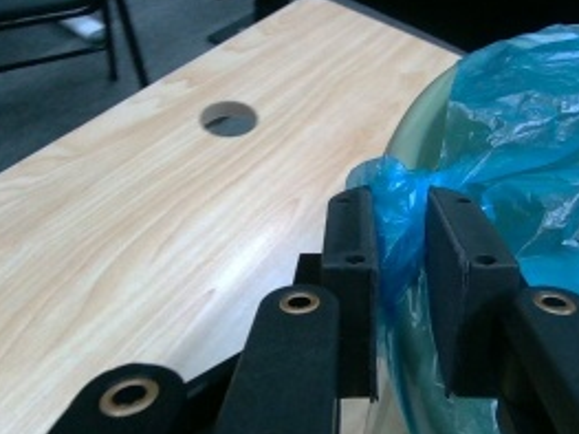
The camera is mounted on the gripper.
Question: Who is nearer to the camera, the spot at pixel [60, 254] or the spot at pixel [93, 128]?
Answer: the spot at pixel [60, 254]

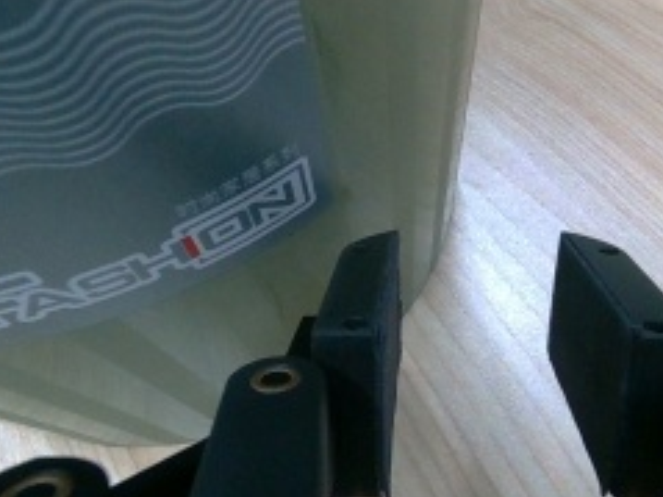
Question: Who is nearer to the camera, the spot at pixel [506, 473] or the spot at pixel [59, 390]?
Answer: the spot at pixel [59, 390]

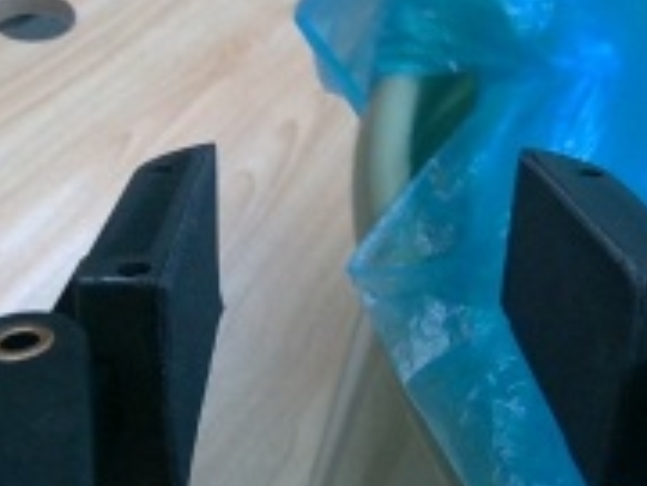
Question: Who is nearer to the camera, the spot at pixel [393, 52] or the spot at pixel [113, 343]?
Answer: the spot at pixel [113, 343]

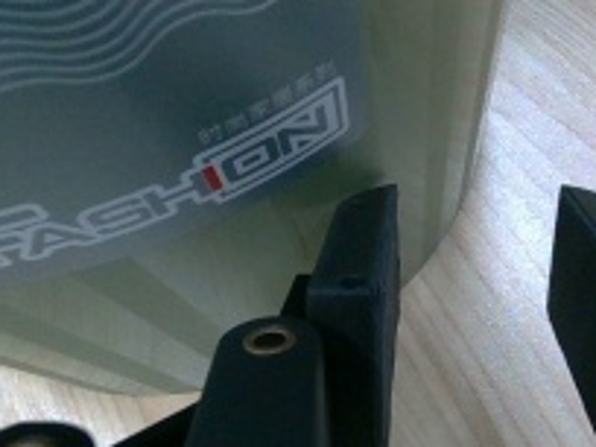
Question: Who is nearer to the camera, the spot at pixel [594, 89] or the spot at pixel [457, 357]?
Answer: the spot at pixel [457, 357]

